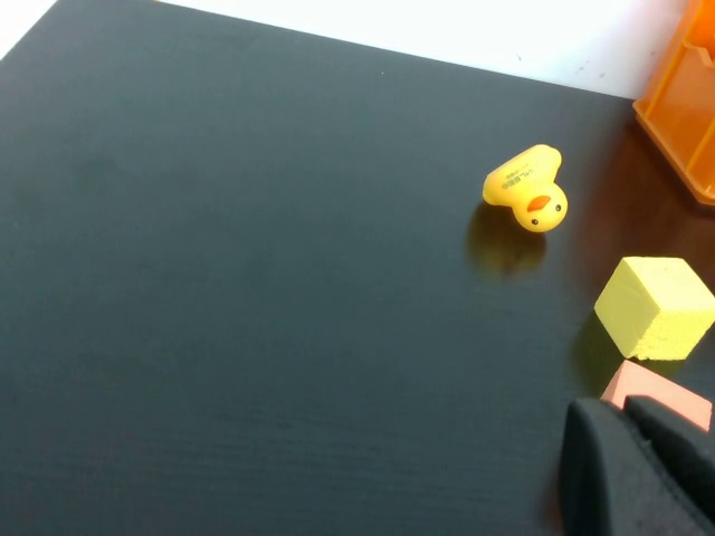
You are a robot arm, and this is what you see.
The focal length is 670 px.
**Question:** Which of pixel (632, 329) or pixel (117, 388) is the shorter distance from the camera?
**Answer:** Pixel (117, 388)

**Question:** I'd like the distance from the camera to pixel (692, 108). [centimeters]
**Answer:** Around 49.2 cm

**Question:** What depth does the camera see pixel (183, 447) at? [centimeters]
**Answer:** Around 24.3 cm

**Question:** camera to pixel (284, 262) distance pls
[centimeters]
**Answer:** Around 33.1 cm

